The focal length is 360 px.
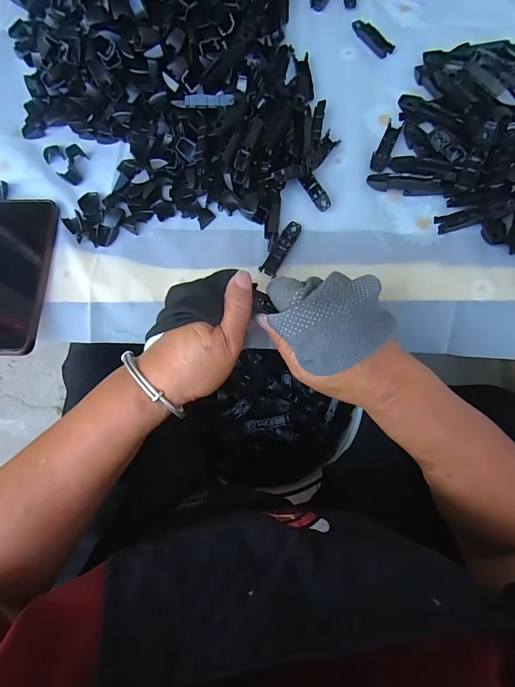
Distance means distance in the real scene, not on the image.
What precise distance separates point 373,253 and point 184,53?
11.60 inches

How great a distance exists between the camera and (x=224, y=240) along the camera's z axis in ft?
1.223

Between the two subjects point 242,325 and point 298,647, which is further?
point 242,325

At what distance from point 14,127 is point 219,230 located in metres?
0.276

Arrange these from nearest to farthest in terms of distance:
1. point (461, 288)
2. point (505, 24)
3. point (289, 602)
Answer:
point (289, 602) < point (461, 288) < point (505, 24)

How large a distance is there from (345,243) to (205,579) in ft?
1.007

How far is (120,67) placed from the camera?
15.39 inches

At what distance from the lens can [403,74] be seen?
0.417 metres

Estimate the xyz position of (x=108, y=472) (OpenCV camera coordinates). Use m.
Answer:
(-0.104, 0.090, 0.254)

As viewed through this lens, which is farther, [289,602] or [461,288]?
[461,288]

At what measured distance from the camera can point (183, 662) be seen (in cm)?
16.3

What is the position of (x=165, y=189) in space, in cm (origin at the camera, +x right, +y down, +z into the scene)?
(-9.6, -16.1, 38.1)

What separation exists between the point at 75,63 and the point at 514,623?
0.591 meters

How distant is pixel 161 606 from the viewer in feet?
0.623

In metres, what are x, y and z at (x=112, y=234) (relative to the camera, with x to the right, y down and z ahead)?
(-0.148, -0.112, 0.373)

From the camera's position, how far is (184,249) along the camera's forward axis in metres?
0.371

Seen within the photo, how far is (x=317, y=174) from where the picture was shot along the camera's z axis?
0.384 meters

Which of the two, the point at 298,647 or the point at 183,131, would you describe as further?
the point at 183,131

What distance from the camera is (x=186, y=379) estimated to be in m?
0.252

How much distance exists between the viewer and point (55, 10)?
0.409 meters

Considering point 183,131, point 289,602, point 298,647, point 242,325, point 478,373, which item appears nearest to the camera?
point 298,647

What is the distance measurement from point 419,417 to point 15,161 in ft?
1.594

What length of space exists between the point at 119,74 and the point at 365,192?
0.963 ft
